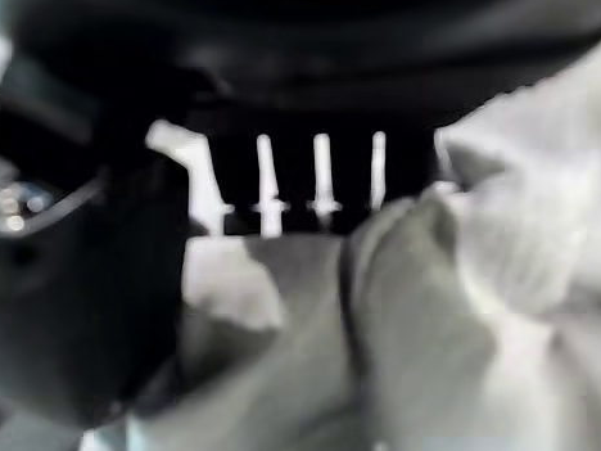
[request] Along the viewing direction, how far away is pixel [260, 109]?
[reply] approximately 7 cm
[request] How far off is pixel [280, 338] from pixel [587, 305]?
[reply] approximately 8 cm
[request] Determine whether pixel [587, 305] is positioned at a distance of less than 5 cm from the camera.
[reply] no
